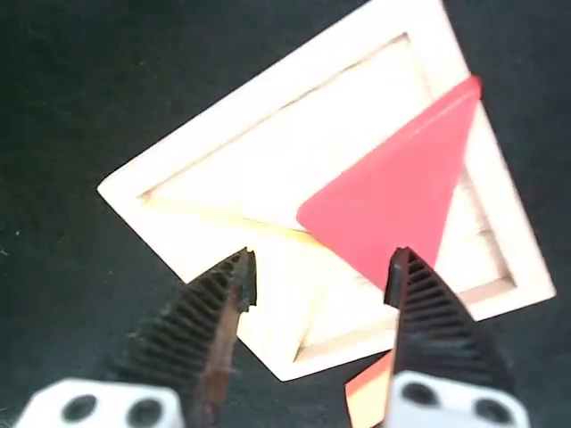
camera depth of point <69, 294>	17.9 centimeters
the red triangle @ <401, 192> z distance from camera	13.5 centimeters
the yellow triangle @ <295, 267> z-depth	15.9 centimeters
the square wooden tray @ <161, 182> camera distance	14.1 centimeters
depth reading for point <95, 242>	16.2 centimeters
